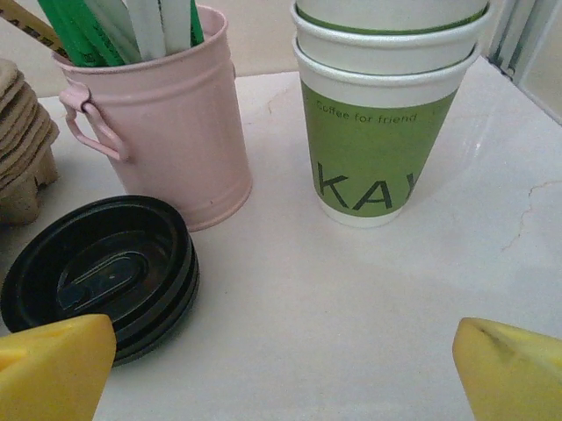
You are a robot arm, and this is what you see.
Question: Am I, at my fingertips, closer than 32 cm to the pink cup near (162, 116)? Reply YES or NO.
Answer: YES

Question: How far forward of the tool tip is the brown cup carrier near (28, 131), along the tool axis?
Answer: 15.8 cm

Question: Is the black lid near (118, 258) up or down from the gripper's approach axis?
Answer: down

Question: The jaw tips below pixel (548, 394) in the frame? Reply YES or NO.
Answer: NO

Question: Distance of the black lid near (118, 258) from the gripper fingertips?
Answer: 13.3 cm

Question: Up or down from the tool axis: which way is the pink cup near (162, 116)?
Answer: up

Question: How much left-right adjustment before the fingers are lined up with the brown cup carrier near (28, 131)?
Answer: 17.1 cm left

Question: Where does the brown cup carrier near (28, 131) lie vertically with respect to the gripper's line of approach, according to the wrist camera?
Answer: 1.7 cm up

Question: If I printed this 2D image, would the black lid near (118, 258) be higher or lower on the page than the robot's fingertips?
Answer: higher

